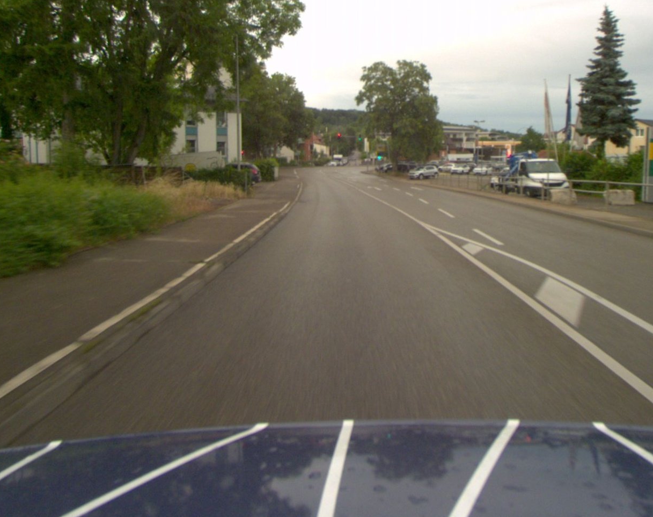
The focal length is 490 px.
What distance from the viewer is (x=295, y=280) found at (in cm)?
763

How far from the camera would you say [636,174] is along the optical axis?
27.3 metres

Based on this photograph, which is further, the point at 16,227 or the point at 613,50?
the point at 613,50

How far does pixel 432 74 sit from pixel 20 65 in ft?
177

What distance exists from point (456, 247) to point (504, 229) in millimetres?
3327

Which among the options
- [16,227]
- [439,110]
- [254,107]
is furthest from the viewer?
[439,110]

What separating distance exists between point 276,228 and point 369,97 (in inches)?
2042

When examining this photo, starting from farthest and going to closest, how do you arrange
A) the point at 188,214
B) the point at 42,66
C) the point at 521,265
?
the point at 42,66, the point at 188,214, the point at 521,265

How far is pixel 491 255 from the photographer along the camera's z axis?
897cm

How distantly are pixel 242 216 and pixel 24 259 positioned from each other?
8.85 m

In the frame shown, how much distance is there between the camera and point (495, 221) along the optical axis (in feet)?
46.6

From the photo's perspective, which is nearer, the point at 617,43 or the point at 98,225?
the point at 98,225

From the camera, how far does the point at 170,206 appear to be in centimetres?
1405

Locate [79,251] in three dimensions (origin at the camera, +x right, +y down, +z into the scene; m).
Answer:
(-4.16, -0.17, 8.63)

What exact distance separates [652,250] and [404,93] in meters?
57.4

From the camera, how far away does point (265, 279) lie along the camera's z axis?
7732mm

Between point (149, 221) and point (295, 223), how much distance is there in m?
4.92

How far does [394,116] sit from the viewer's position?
208 feet

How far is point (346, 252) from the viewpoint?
9831 mm

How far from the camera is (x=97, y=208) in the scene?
9.66 m

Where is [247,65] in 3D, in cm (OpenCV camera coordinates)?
(-421, -1037, 2528)

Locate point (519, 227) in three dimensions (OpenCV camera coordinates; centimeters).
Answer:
(512, -82, 1263)

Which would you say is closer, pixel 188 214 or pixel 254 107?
pixel 188 214
